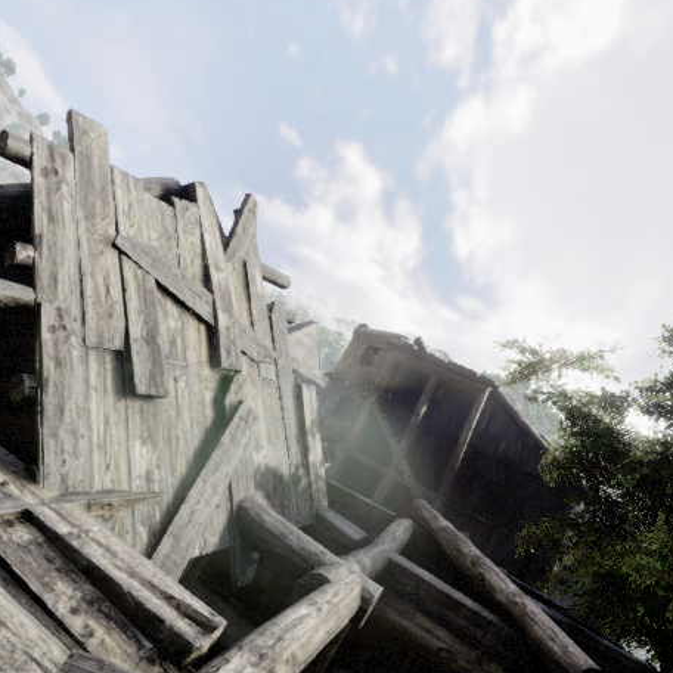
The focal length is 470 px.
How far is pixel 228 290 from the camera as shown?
20.3 ft

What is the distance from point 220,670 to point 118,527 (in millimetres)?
2031

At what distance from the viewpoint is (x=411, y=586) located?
5.87 m

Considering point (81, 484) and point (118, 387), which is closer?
point (81, 484)

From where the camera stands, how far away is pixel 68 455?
12.5 feet

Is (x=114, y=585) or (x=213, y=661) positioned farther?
(x=114, y=585)

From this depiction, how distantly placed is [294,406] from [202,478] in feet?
7.13

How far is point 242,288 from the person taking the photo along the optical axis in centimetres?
661

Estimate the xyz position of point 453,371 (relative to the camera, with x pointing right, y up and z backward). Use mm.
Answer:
(5283, -1629, -20936)

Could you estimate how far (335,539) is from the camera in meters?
6.18

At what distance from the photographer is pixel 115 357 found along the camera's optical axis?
14.8 ft

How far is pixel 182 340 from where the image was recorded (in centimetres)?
532

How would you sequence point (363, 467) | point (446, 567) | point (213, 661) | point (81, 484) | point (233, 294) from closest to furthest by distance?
point (213, 661)
point (81, 484)
point (233, 294)
point (446, 567)
point (363, 467)

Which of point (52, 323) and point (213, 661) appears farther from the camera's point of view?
point (52, 323)

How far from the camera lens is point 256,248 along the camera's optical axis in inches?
282

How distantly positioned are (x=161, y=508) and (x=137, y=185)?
138 inches

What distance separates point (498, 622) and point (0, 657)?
5.45 m

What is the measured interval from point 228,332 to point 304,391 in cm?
160

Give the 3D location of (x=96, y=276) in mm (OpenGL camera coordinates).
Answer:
(-2249, 537, -4595)

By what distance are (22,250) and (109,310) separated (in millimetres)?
814

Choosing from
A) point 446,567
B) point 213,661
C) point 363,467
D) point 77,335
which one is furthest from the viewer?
point 363,467

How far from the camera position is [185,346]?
5328mm

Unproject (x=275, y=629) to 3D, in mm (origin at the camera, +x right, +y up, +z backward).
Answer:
(-405, -1949, -2974)
